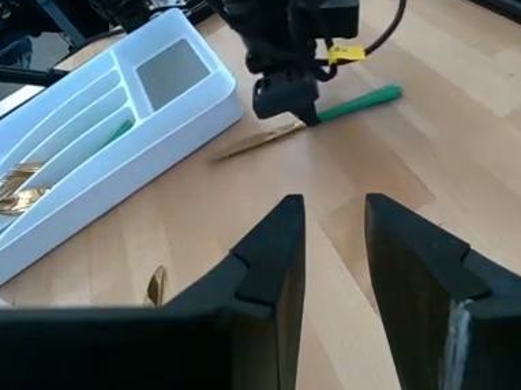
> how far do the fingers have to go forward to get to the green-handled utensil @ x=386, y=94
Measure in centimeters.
It's 35 centimeters.
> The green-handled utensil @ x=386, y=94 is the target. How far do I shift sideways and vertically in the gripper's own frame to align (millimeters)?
Go 86 millimeters to the right and 60 millimeters down.
